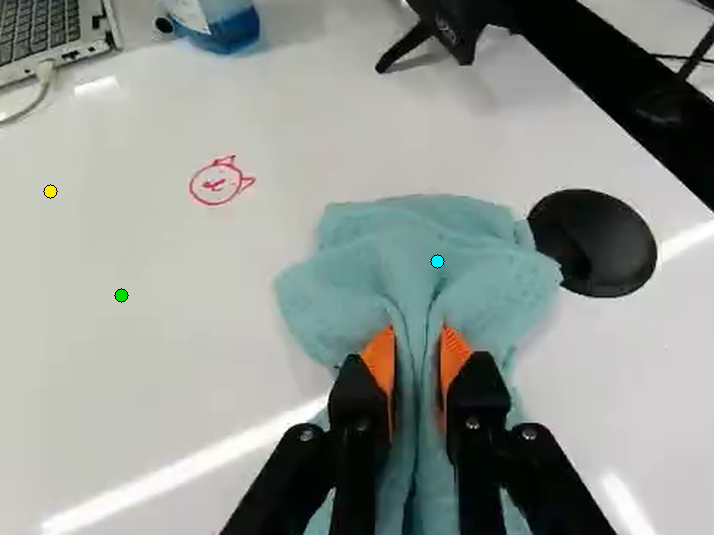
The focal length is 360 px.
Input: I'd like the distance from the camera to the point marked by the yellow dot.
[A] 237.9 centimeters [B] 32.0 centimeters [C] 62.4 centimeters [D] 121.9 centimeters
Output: [B] 32.0 centimeters
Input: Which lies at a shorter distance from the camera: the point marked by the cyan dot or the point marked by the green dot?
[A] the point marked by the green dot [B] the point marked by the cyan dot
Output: [B] the point marked by the cyan dot
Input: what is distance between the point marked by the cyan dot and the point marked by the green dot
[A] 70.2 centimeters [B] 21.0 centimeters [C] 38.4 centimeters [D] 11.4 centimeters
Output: [B] 21.0 centimeters
